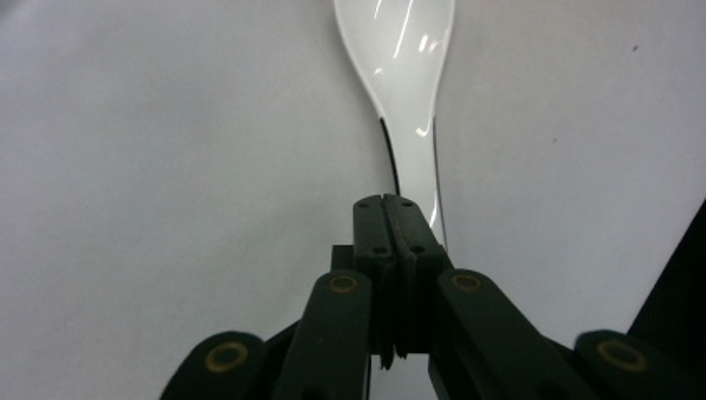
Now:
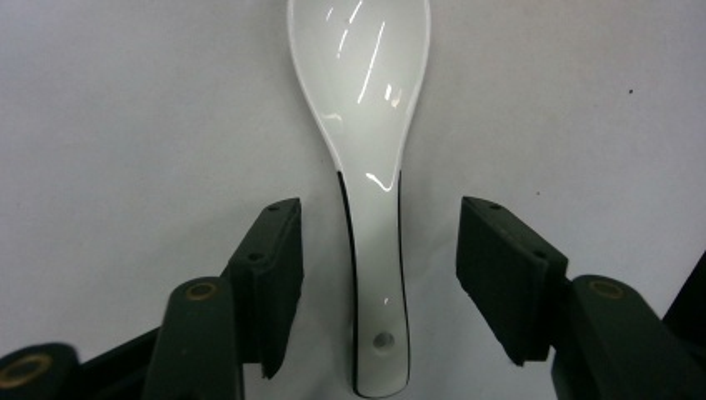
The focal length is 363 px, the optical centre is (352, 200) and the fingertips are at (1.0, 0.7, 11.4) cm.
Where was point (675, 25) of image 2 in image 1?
out of view
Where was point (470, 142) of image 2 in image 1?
[492, 95]
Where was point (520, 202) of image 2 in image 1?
[538, 148]
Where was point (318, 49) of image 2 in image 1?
[360, 8]
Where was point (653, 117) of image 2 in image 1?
[656, 71]
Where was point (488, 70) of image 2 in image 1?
[506, 32]
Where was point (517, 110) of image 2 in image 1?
[532, 67]
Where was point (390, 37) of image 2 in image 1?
out of view
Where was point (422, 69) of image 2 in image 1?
[451, 16]
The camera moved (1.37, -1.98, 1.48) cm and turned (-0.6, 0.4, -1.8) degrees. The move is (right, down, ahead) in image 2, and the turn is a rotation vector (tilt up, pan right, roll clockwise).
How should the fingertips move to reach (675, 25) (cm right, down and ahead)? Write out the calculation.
In image 1: out of view, so can't triangulate
Depth by eye ≈ 14.1 cm
Right of the camera = (x - centre x) × depth / focal length = (675 - 352) × 14.1 / 363 = 12.5 cm
Down from the camera = (y - centre y) × depth / focal length = (25 - 200) × 14.1 / 363 = -6.8 cm
From the fingertips = (right, down, depth) - fingertips = (12.5, -6.8, 14.1) - (1.0, 0.7, 11.4) = (11.5, -7.5, 2.7) cm
Would the fingertips close on that exact spot? no
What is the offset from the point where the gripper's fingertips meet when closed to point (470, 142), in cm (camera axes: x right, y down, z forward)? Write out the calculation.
In image 1: (492, 95)
Lens distortion: small
Without the rotation = (492, 95) rotated by (0.6, -0.4, 1.8) degrees = (493, 96)
Parallax in y = 96 - 142 = -46 px
Pixels from centre = 96 - 200 = -104 px
Depth = (focal length × move down - pixels from centre × move ahead) / parallax = (363 × (-1.98) - (-104) × 1.48) / (-46) = (-718.74 - (-153.92)) / (-46) = -564.82 / (-46) = 12.3 cm
Right of the camera = (x - centre x) × depth / focal length = (470 - 352) × 12.3 / 363 = 4.0 cm
Down from the camera = (y - centre y) × depth / focal length = (142 - 200) × 12.3 / 363 = -2.0 cm
From the fingertips = (right, down, depth) - fingertips = (4.0, -2.0, 12.3) - (1.0, 0.7, 11.4) = (3.0, -2.7, 0.9) cm
Would the fingertips close on that exact spot? no
